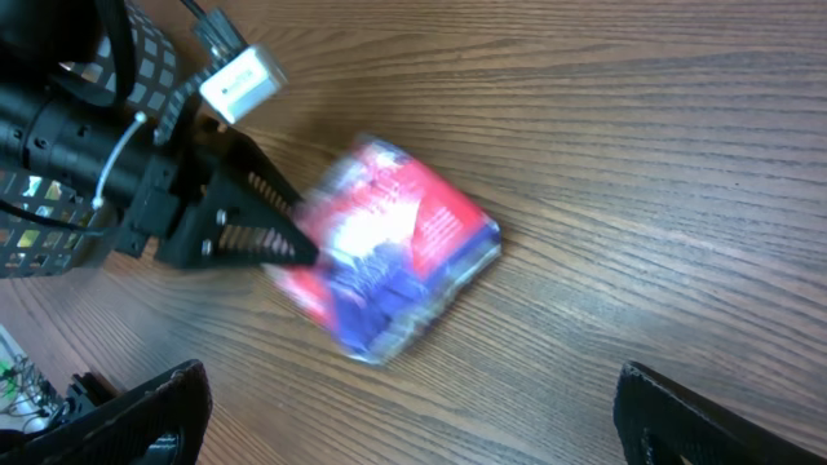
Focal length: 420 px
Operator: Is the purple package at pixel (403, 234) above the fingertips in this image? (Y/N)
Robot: Y.
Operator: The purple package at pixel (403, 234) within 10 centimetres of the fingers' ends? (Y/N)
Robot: N.
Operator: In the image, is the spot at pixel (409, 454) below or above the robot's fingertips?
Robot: Below.
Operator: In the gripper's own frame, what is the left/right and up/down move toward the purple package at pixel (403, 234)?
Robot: 0.5 centimetres left, 4.8 centimetres down.
